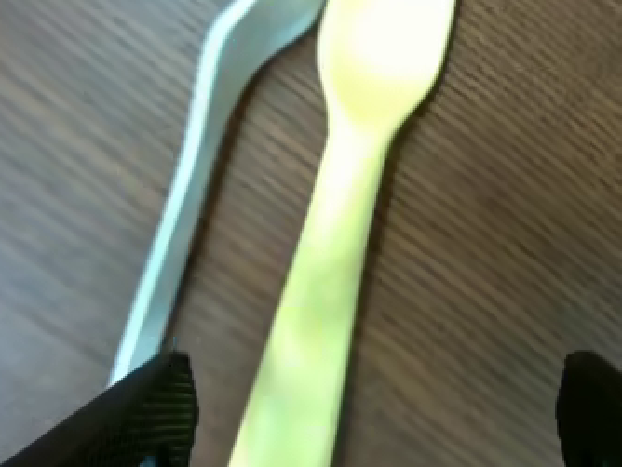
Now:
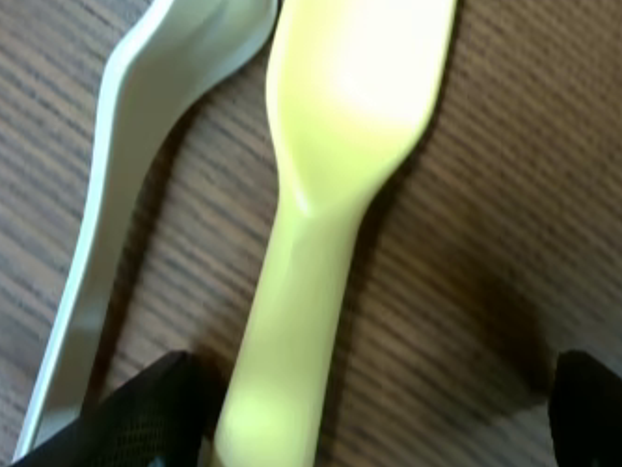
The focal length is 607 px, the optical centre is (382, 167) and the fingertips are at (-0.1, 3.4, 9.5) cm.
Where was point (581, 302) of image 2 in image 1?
[553, 216]
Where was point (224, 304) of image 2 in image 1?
[283, 217]
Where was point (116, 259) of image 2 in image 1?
[203, 183]
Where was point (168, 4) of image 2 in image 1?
out of view
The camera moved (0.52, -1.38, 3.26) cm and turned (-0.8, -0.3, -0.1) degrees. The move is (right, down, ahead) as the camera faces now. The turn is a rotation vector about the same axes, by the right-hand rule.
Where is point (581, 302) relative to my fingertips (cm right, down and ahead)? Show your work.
In image 1: (553, 216)
Lens distortion: small
With the camera's turn undone = (553, 216) rotated by (0.8, 0.3, 0.1) degrees = (556, 208)
Disparity in y = 208 - 302 = -94 px
Pixels from centre = 208 - 167 = 41 px
Depth = (focal length * move down - pixels from centre * move ahead) / disparity = (607 * (-1.38) - 41 * 3.26) / (-94) = (-837.66 - 133.66) / (-94) = -971.32 / (-94) = 10.3 cm
Right of the camera = (x - centre x) * depth / focal length = (581 - 382) * 10.3 / 607 = 3.4 cm
Down from the camera = (y - centre y) * depth / focal length = (302 - 167) * 10.3 / 607 = 2.3 cm
Offset = (right, down, depth) - fingertips = (3.4, 2.3, 10.3) - (-0.1, 3.4, 9.5) = (3.5, -1.1, 0.8) cm
Is that point where the fingertips would close? maybe
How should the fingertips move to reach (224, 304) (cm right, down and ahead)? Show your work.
In image 1: (283, 217)
Lens distortion: small
With the camera's turn undone = (283, 217) rotated by (0.8, 0.3, 0.1) degrees = (286, 208)
Disparity in y = 208 - 304 = -96 px
Pixels from centre = 208 - 167 = 41 px
Depth = (focal length * move down - pixels from centre * move ahead) / disparity = (607 * (-1.38) - 41 * 3.26) / (-96) = (-837.66 - 133.66) / (-96) = -971.32 / (-96) = 10.1 cm
Right of the camera = (x - centre x) * depth / focal length = (224 - 382) * 10.1 / 607 = -2.6 cm
Down from the camera = (y - centre y) * depth / focal length = (304 - 167) * 10.1 / 607 = 2.3 cm
Offset = (right, down, depth) - fingertips = (-2.6, 2.3, 10.1) - (-0.1, 3.4, 9.5) = (-2.5, -1.1, 0.6) cm
Is that point where the fingertips would close? maybe
